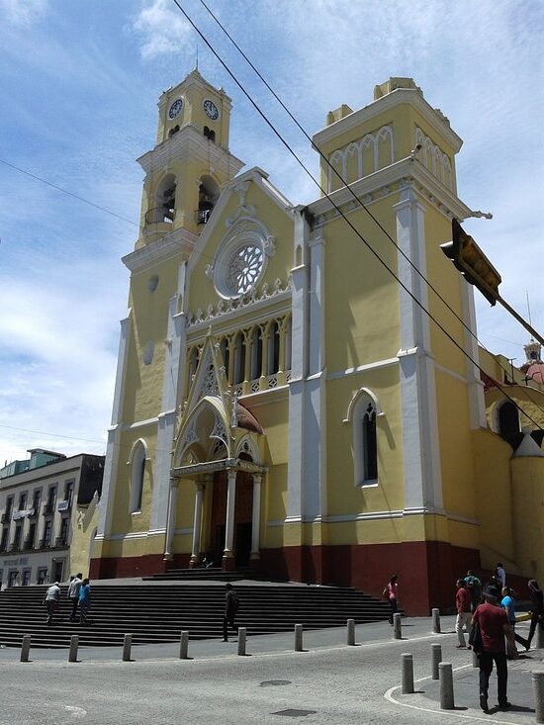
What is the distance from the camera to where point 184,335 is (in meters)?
33.0

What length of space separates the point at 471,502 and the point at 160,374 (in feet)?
52.5

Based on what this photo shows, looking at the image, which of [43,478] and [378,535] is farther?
[43,478]

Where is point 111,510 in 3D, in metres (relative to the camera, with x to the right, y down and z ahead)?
(-7.64, 7.05, 33.31)

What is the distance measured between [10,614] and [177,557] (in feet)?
23.8

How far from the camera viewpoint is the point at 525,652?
44.9ft

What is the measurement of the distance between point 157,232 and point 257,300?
9.62 m

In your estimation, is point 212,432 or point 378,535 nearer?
point 378,535

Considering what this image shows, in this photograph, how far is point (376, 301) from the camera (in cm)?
2564

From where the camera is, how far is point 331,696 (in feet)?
33.2

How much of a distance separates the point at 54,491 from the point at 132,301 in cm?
1963

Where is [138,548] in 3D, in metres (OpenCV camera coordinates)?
(-5.90, 8.25, 31.09)

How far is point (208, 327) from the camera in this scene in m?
32.0

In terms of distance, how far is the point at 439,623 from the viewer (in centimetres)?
1738

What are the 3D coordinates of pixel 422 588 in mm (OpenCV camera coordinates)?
(4557, 6814, 21172)

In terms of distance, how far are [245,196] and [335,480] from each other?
14498 mm

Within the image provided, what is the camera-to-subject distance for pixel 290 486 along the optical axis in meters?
25.6

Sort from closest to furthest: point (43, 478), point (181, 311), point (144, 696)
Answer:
point (144, 696)
point (181, 311)
point (43, 478)

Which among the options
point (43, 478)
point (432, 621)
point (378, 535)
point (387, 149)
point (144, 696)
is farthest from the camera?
point (43, 478)

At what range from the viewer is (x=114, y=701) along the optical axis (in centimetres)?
1005

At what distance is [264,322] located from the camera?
2978 cm

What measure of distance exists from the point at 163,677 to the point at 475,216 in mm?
22597
